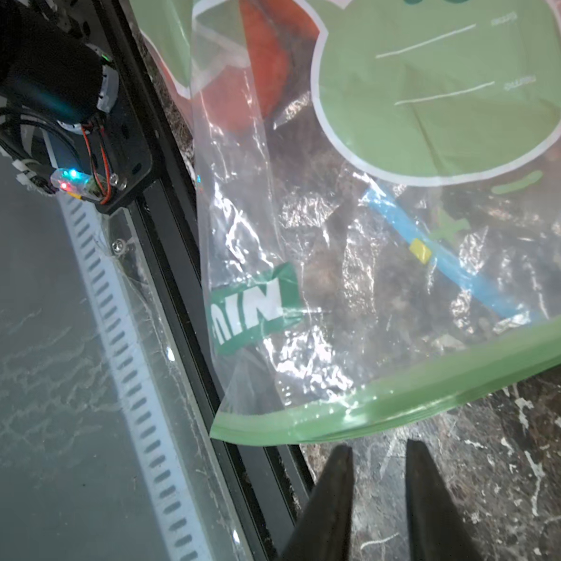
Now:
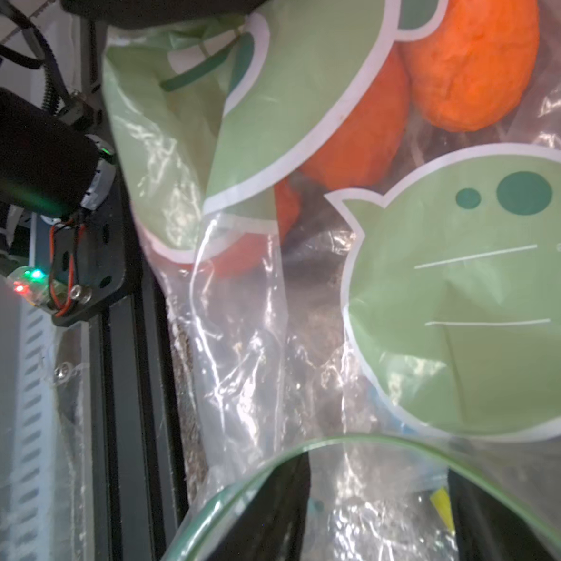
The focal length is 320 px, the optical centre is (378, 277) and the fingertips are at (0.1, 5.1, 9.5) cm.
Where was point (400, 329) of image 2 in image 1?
[373, 109]
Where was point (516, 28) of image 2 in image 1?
out of view
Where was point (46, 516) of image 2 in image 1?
[136, 344]
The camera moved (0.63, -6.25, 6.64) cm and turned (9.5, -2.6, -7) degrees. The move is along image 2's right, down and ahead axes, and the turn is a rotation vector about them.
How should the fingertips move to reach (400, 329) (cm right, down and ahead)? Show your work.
Same point in image 1: (373, 109)
Lens distortion: small, but non-square pixels can throw off triangulation
Depth ≈ 10.1 cm
Right of the camera = (x - centre x) × depth / focal length = (400 - 378) × 10.1 / 320 = 0.7 cm
Down from the camera = (y - centre y) × depth / focal length = (329 - 277) × 10.1 / 320 = 1.6 cm
From the fingertips = (right, down, depth) - fingertips = (0.7, 1.6, 10.1) - (0.1, 5.1, 9.5) = (0.6, -3.5, 0.6) cm
Between the fingers? no
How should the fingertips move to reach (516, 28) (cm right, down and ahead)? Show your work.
Same point in image 1: out of view, so can't triangulate
Depth ≈ 11.8 cm
Right of the camera ≈ 5.1 cm
Down from the camera ≈ -8.6 cm
From the fingertips = (right, down, depth) - fingertips = (5.1, -8.6, 11.8) - (0.1, 5.1, 9.5) = (5.0, -13.7, 2.3) cm
Between the fingers? no
